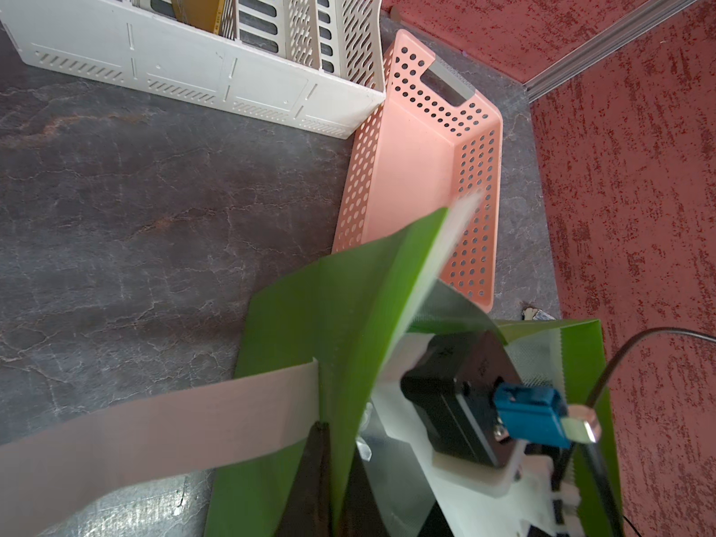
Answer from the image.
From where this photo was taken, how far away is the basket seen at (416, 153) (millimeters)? 484 mm.
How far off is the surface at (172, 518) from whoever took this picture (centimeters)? 24.5 cm.
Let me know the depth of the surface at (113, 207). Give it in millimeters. 254 mm.
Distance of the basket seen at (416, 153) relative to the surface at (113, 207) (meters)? 0.405 m.
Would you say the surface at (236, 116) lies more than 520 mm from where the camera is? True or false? False.
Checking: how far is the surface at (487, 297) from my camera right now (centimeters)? 40.6 cm.
